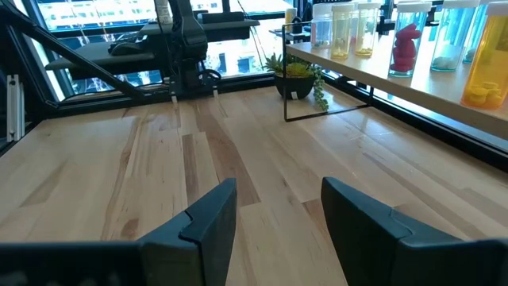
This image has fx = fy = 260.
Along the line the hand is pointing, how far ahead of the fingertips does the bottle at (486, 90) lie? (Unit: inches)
2.9
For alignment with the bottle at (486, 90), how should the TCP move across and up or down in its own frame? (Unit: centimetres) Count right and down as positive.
13.7, -3.0
